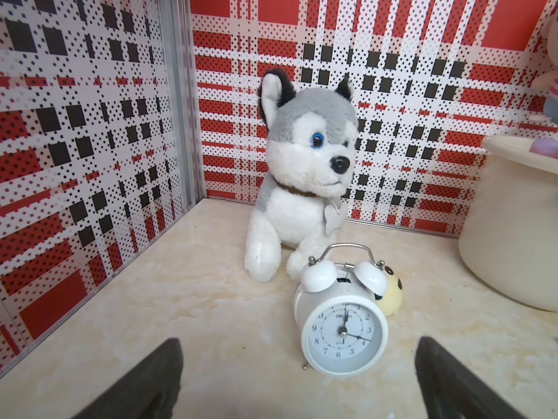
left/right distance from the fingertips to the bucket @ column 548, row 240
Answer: right 11.5 inches
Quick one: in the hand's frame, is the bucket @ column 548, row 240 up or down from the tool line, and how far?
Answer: down 2.5 inches
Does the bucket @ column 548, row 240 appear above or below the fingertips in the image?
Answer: above
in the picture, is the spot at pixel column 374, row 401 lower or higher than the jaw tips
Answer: lower
